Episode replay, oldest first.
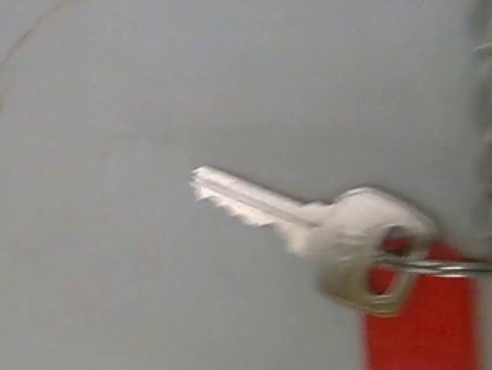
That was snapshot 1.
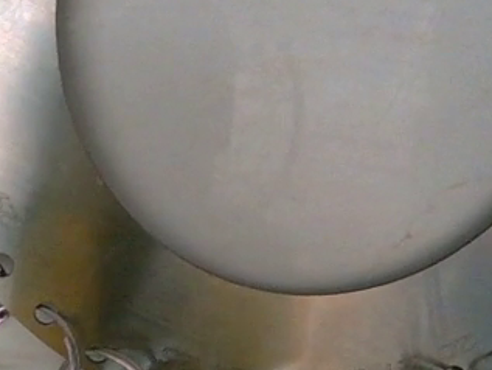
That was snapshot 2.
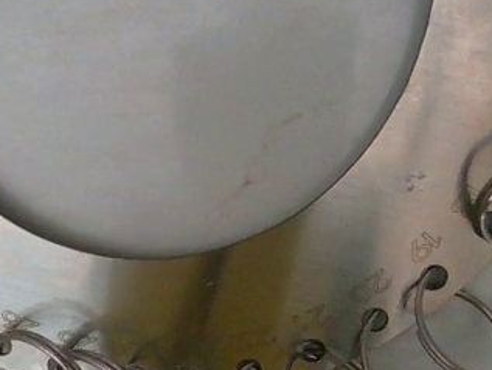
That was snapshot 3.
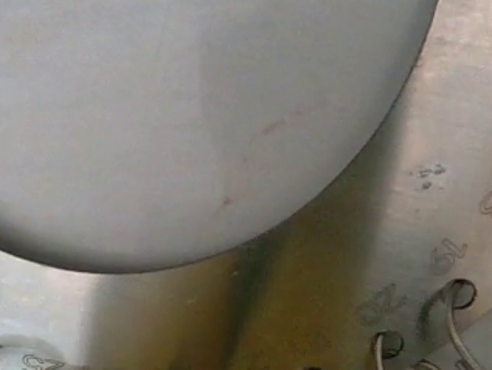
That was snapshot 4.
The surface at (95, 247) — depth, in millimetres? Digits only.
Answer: 92
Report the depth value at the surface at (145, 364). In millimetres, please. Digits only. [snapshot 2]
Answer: 108
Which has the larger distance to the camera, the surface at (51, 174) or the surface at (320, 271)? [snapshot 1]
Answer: surface at (51, 174)
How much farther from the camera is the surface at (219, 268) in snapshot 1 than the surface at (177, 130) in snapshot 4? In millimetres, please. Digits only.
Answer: 54
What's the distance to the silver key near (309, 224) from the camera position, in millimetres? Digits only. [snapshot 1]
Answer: 134
